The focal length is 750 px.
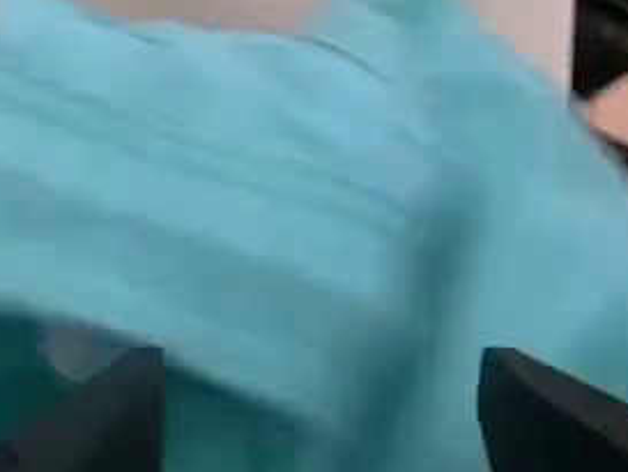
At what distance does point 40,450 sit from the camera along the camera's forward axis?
2.72 inches

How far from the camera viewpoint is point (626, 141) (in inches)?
22.91

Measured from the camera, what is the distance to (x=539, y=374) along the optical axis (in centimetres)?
9.6

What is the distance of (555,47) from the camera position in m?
0.28

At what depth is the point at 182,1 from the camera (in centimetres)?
41.3

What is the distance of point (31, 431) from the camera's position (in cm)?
7.3
